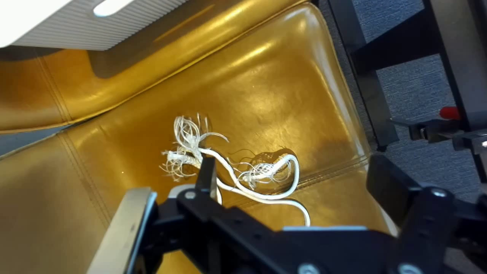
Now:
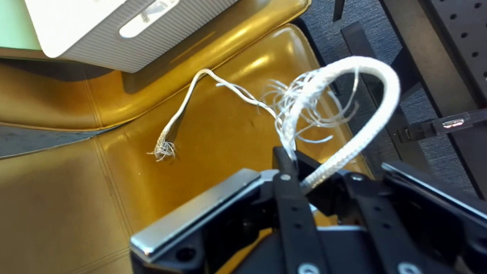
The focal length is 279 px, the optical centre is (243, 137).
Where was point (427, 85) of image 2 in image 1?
[459, 90]
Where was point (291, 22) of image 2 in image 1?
[310, 0]
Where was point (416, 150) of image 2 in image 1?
[387, 116]
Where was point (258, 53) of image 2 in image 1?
[270, 36]
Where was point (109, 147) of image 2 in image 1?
[82, 144]
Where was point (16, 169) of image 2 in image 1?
out of view
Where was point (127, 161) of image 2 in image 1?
[106, 159]
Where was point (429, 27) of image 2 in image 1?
[469, 23]
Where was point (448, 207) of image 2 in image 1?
on the gripper
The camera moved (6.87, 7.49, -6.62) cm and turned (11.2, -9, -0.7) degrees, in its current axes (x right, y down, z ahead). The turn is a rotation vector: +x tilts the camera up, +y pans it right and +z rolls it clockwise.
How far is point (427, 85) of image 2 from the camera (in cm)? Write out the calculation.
Match in image 1: (459, 90)
Lens distortion: small
With the camera's turn undone = (459, 90) rotated by (-11.2, 9, 0.7) degrees = (536, 145)
Disparity in x = 536 - 427 = 109 px
Pixels from centre = 536 - 243 = 293 px
Depth = (focal length * move right - pixels from centre * move ahead) / disparity = (279 * 6.87 - 293 * (-6.62)) / 109 = (1916.73 - (-1939.66)) / 109 = 3856.39 / 109 = 35.4 cm
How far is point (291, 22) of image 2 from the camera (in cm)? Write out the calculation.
Match in image 1: (310, 0)
Lens distortion: small
With the camera's turn undone = (310, 0) rotated by (-11.2, 9, 0.7) degrees = (353, 59)
Disparity in x = 353 - 291 = 62 px
Pixels from centre = 353 - 243 = 110 px
Depth = (focal length * move right - pixels from centre * move ahead) / disparity = (279 * 6.87 - 110 * (-6.62)) / 62 = (1916.73 - (-728.2)) / 62 = 2644.93 / 62 = 42.7 cm
